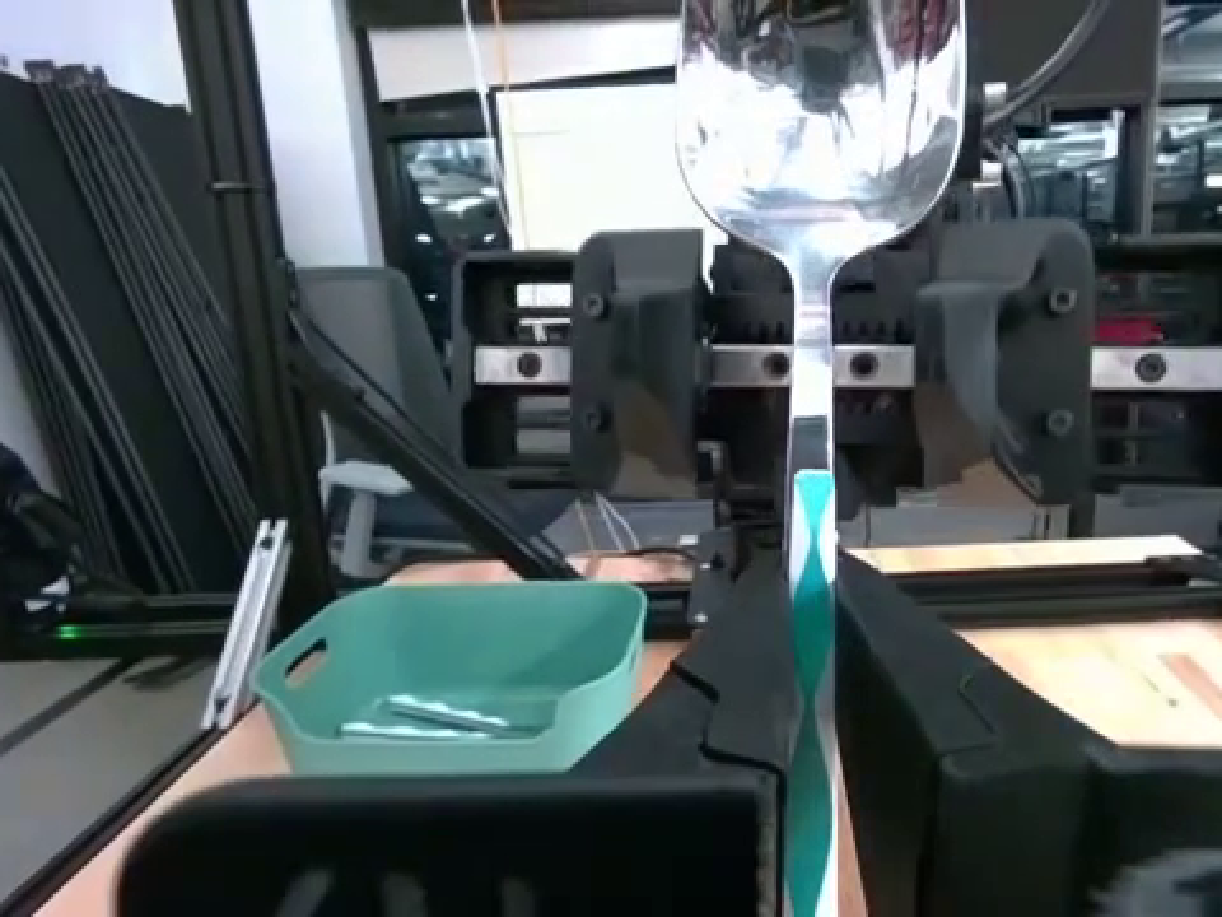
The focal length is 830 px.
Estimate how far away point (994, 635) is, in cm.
62.5
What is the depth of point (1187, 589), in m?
0.653
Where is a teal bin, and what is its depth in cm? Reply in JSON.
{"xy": [512, 650], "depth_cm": 56.4}
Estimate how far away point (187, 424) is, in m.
2.501
